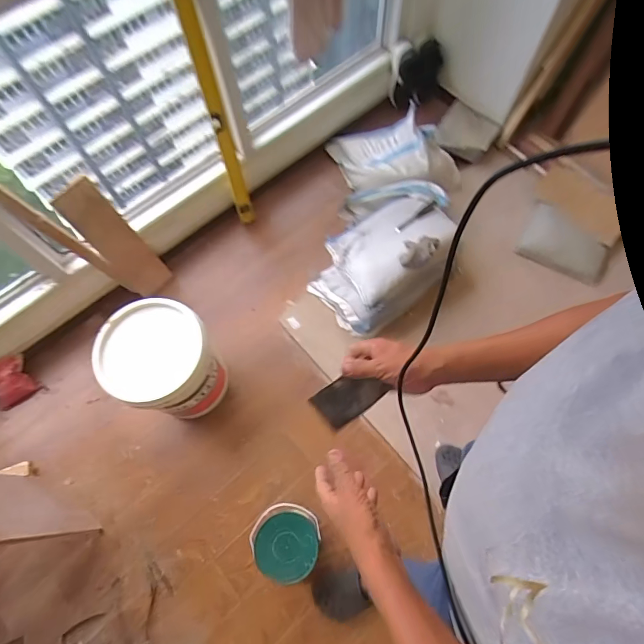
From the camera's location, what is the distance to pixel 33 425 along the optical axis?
1.426 m

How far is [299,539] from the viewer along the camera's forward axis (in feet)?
3.645

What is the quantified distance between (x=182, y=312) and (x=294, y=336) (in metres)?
0.457

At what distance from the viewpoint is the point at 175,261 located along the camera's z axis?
1572 millimetres

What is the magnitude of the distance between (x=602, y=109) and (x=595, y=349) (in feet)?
6.307

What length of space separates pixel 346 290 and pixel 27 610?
1.323m

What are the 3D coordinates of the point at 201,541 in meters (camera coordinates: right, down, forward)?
(-0.365, 0.667, 1.274)

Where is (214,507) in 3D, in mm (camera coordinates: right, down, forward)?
(-337, 581, 1315)

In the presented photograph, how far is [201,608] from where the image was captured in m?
1.220

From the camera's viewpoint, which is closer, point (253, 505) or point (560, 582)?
point (560, 582)

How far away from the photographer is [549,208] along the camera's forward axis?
5.170 feet

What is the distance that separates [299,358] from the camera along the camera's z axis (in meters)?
1.499

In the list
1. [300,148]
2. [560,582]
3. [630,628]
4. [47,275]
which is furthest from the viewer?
[300,148]

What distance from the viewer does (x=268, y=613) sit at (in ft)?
3.953

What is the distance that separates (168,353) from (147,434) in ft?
1.364

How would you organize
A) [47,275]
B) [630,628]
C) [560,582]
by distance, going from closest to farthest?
[630,628] < [560,582] < [47,275]

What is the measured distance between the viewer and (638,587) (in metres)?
0.166

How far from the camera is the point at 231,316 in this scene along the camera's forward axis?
1.502m

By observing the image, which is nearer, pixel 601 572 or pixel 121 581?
pixel 601 572

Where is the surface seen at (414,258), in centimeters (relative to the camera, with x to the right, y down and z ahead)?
(29.3, -20.2, 132.9)

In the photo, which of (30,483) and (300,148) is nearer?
(30,483)

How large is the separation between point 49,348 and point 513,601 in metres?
1.706

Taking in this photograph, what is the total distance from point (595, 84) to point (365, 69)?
903 mm
